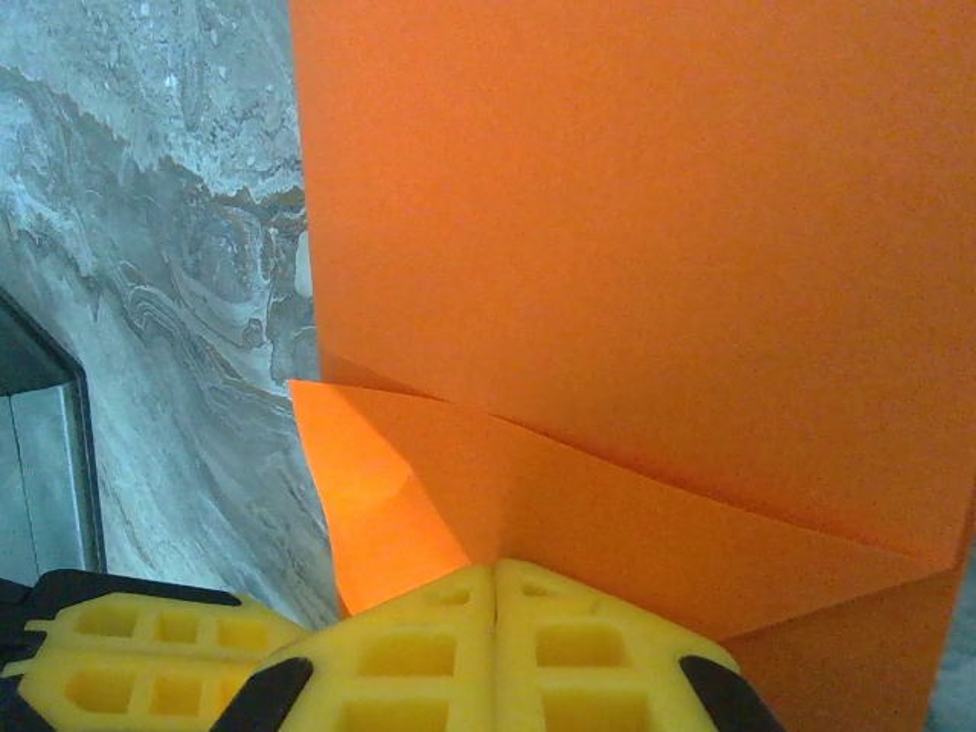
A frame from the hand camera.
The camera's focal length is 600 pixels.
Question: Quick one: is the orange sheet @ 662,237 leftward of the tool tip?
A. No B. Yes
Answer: A

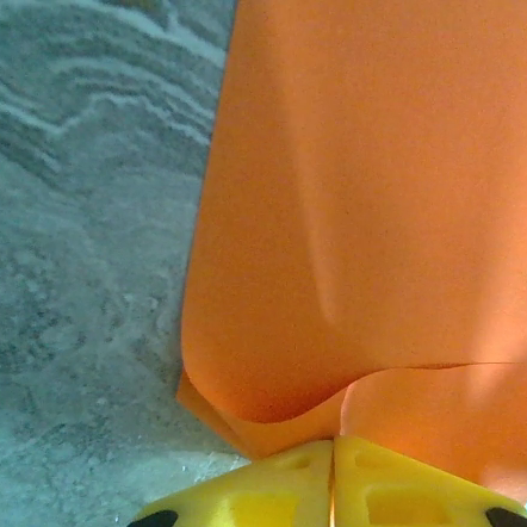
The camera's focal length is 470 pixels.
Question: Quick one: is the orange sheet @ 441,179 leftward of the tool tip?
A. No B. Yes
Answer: A

